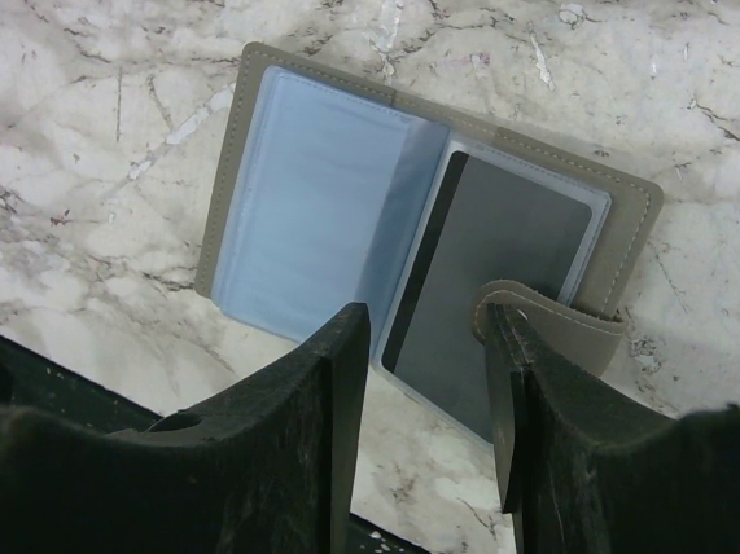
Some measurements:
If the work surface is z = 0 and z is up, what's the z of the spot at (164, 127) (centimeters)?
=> 0.0
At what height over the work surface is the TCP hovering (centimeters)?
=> 6.0
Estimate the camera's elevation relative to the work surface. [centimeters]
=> 19.5
